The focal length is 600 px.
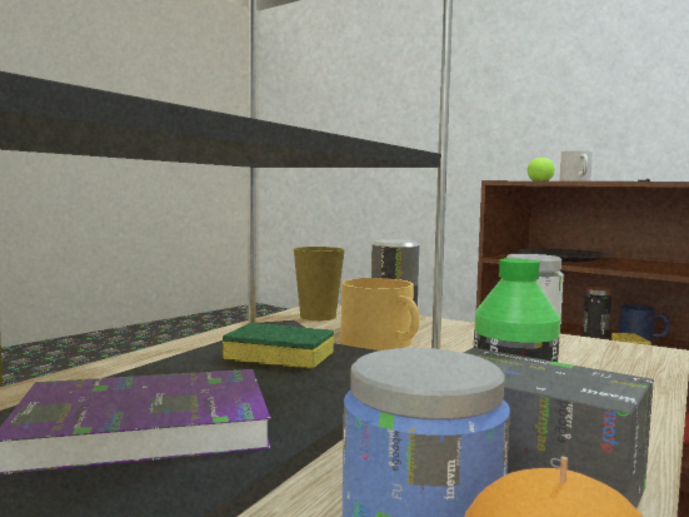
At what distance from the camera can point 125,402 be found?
0.437 m

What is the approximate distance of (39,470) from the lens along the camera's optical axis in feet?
1.239

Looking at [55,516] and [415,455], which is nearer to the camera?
[415,455]

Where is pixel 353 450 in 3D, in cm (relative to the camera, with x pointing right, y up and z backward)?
(0.5, -9.9, -31.1)

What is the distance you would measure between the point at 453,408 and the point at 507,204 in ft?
4.858

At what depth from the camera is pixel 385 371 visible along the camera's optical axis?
318mm

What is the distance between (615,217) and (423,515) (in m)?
1.568

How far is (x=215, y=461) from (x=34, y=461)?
0.110 metres

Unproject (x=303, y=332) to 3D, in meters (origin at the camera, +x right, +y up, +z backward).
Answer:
(-0.044, -0.079, -0.643)

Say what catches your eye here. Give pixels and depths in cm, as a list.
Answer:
- cup [318, 281]: 87.0 cm
- book [131, 421]: 40.3 cm
- sponge [278, 344]: 60.5 cm
- jar [419, 448]: 28.6 cm

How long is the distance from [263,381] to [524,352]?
24.4cm

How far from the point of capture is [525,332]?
437 mm

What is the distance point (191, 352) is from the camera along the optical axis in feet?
2.144

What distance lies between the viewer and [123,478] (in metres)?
0.369

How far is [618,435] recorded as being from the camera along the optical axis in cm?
32.6

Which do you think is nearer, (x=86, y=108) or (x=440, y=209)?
(x=86, y=108)

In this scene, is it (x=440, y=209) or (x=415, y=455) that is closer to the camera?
(x=415, y=455)

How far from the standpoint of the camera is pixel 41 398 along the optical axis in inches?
17.44
